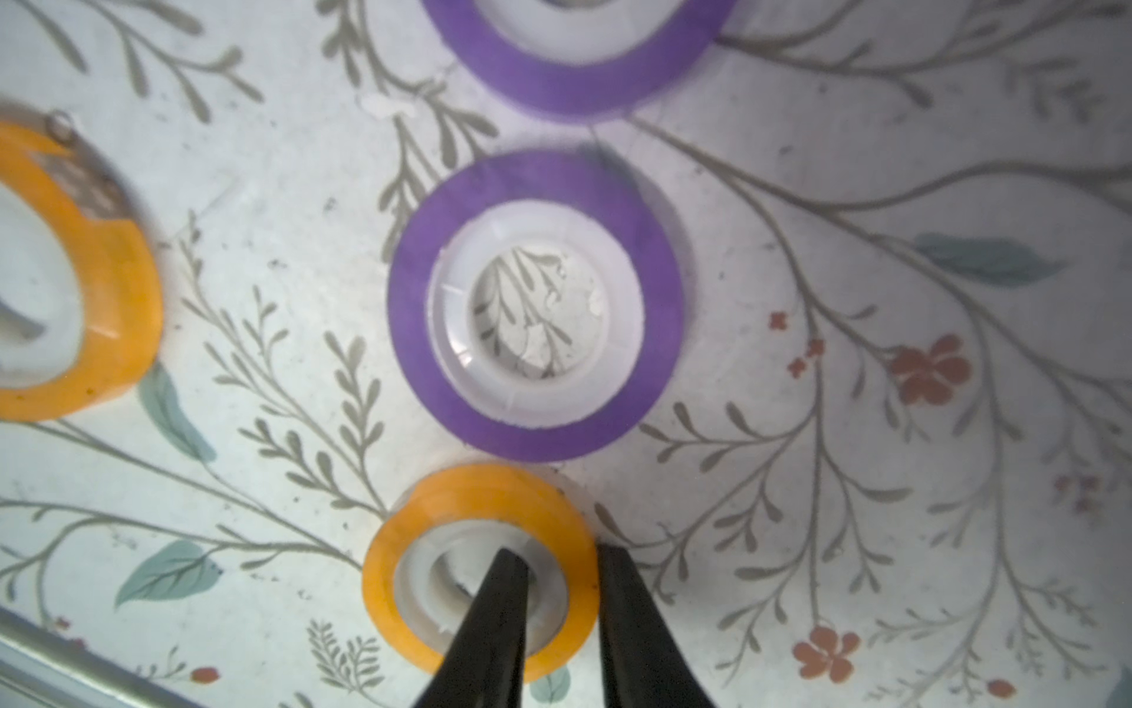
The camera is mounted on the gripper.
The camera sees the orange tape roll at column 473, row 510 at a depth of 8.6 centimetres.
Taking depth into account, the purple roll at column 544, row 175 and the orange tape roll at column 473, row 510 are 6.5 centimetres apart.
The purple roll at column 544, row 175 measures 5.6 centimetres across.
